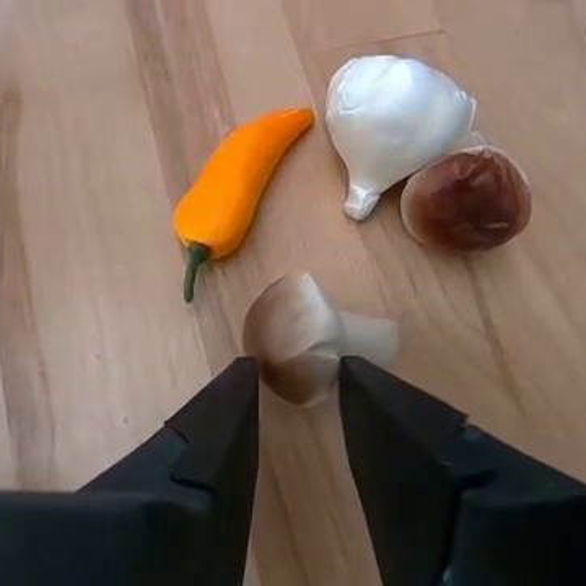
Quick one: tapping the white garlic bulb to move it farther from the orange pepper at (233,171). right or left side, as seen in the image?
left
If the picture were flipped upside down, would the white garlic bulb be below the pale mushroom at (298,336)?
yes
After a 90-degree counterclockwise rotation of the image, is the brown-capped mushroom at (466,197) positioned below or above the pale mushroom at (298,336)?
above
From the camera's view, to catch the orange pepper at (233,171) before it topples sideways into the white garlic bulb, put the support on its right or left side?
right
